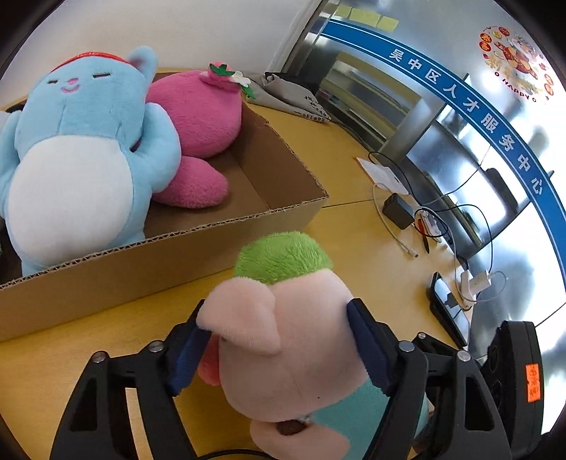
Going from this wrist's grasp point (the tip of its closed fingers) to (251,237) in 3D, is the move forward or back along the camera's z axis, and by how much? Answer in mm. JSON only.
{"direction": "forward", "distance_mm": 38}

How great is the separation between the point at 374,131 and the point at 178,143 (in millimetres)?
734

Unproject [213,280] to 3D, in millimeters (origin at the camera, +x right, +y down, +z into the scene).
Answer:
(-60, 33, 190)

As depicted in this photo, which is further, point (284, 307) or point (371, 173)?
point (371, 173)

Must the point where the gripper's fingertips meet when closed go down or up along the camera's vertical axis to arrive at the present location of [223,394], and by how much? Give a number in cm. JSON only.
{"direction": "down", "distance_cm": 7.9}

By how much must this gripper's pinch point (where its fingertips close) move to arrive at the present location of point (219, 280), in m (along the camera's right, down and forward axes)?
(-0.055, -0.002, 0.062)

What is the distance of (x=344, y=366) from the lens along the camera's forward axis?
9.3cm

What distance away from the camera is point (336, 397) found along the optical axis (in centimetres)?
9.2

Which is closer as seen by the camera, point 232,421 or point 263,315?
point 263,315

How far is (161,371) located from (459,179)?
775 millimetres

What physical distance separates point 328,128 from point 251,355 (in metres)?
0.721

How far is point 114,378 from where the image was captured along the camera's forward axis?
0.054 meters

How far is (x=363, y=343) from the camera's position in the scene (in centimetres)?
8.6

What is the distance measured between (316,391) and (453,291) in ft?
1.657

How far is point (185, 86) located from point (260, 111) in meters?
0.353

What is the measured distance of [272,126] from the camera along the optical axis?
1.490 feet

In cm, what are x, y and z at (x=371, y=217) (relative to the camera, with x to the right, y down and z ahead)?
(17.4, -5.1, 38.6)

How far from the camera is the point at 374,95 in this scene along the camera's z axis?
60.8cm

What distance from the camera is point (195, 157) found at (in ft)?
0.703

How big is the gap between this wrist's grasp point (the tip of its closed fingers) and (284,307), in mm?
31

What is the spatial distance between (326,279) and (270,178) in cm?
17.2

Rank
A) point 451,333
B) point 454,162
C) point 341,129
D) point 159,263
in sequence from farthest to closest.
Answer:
point 341,129, point 454,162, point 451,333, point 159,263

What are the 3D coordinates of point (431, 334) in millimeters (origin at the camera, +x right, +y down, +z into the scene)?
(248, 148, 270)

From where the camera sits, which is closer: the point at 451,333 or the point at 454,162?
the point at 451,333

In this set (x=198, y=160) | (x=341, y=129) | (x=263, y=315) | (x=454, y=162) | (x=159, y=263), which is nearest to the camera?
(x=263, y=315)

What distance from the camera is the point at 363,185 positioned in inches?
18.12

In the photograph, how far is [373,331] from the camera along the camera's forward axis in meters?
0.082
